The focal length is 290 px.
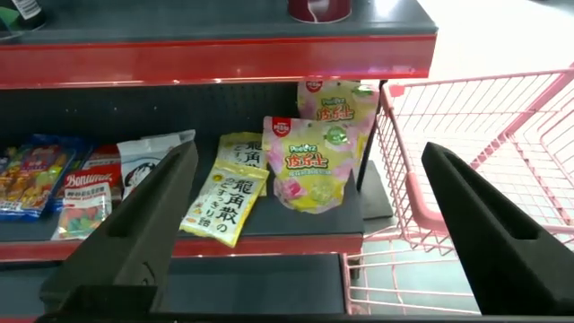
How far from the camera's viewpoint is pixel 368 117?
2.079ft

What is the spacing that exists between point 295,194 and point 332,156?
4.68 inches

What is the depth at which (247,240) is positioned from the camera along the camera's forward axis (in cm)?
60.3

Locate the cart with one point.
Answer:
(484, 135)

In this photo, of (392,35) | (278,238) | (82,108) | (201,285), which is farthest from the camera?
(201,285)

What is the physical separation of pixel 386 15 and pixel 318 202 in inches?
15.49

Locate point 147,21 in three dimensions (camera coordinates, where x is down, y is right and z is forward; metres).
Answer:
(-0.142, -0.140, 0.298)

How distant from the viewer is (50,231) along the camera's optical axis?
62.3 cm

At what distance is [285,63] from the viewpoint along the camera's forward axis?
290 millimetres

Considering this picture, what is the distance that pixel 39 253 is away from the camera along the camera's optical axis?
0.619 metres

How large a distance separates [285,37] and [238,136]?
0.500m

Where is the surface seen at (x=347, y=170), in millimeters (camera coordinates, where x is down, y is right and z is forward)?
(16, 117, 562)

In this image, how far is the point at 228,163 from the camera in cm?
70.1

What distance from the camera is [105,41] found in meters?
0.280

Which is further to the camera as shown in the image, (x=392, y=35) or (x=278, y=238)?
(x=278, y=238)

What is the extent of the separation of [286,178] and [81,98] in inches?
20.92

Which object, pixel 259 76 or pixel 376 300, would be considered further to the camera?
pixel 376 300

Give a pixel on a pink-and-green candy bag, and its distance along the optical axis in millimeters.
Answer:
(309,161), 556 millimeters

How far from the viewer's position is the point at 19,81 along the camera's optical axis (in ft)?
0.972
